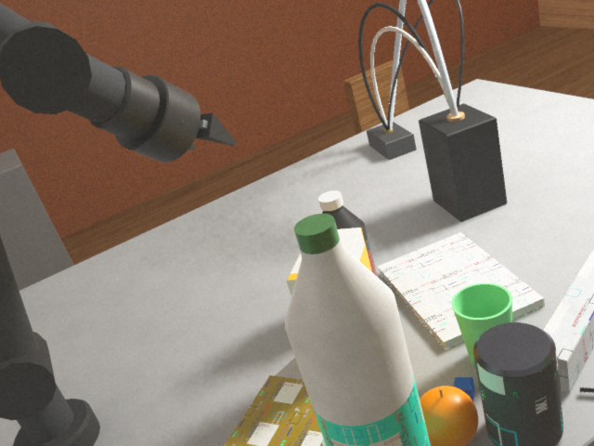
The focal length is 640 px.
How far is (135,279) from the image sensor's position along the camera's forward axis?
113.0 cm

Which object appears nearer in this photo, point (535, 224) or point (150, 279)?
point (535, 224)

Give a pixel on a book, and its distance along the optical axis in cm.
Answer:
(446, 274), 87.0 cm

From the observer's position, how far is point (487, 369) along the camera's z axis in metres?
0.57

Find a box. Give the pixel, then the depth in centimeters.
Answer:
(586, 313), 68.3 centimeters

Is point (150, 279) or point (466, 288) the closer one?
point (466, 288)

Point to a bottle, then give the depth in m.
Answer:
(351, 346), 0.453 m

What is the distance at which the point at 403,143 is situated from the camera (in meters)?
1.27

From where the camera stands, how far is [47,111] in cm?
55.4

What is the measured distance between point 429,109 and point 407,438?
1.08 m

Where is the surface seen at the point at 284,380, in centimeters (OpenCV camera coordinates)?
(-1.3, 17.1, 69.5)

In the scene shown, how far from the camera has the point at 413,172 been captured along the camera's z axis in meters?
1.21

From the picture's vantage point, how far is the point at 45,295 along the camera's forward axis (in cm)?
116.6

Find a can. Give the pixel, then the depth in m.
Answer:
(519, 385), 0.556 m

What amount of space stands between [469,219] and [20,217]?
137.8cm

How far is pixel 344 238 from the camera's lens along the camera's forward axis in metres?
0.70

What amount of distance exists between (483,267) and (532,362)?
1.037ft

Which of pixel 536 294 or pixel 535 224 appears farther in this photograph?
pixel 535 224

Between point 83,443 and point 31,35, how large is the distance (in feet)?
1.57

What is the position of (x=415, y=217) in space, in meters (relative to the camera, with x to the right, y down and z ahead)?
(0.197, -0.009, 1.054)

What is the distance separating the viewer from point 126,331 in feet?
3.25
